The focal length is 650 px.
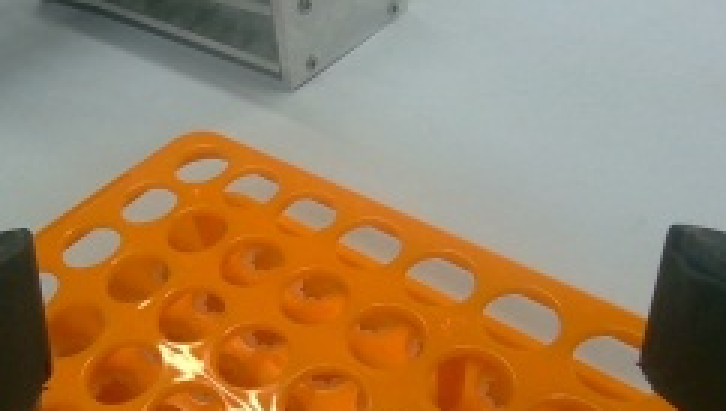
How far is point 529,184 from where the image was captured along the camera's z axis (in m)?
0.27

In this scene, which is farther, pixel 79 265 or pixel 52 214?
pixel 52 214

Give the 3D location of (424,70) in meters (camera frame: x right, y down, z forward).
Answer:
(0.030, -0.067, 0.337)

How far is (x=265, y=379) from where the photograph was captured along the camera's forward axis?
0.491 feet

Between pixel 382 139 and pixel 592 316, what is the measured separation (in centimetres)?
15.9

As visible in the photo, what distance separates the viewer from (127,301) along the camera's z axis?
173mm

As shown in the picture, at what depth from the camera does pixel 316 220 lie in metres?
0.20

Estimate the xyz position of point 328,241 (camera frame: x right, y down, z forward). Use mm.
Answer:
(-10, 10, 178)

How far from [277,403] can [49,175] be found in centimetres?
20.9

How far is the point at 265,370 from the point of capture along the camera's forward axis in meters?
0.15

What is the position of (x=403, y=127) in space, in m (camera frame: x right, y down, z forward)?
(0.017, -0.035, 0.302)

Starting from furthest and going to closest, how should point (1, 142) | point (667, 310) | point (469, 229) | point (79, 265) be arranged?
point (1, 142)
point (469, 229)
point (79, 265)
point (667, 310)

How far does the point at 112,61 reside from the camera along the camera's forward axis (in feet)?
1.22

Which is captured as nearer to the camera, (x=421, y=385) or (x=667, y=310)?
(x=667, y=310)

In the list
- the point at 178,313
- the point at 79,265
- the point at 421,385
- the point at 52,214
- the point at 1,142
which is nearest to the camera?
the point at 421,385

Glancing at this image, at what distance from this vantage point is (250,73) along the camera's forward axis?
0.35 meters

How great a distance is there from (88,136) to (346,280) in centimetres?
20.7

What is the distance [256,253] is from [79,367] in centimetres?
5.6

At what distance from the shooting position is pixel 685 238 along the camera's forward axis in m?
0.09

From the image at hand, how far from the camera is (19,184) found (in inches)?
11.44

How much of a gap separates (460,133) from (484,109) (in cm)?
2.2

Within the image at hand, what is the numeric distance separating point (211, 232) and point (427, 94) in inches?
6.34

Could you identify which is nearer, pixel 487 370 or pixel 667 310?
pixel 667 310
